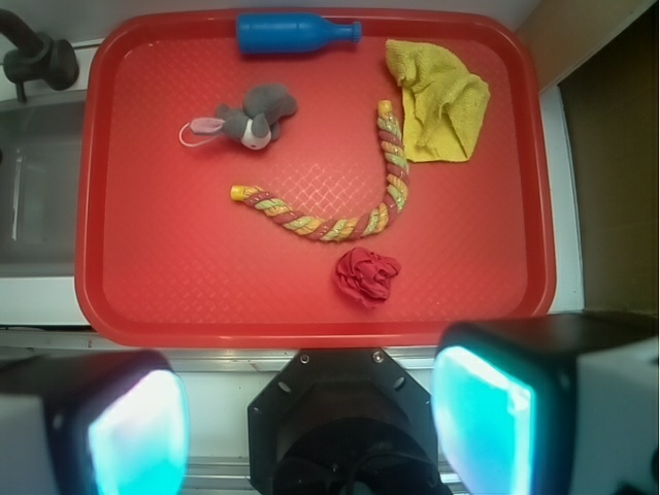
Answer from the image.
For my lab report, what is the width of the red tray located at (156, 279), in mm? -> ~257 millimeters
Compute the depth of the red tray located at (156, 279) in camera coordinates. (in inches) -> ~11.3 inches
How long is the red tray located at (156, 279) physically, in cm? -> ~41.0 centimeters
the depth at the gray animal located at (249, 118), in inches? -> ~10.8 inches
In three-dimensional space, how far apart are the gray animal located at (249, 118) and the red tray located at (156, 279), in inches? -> ~6.2 inches
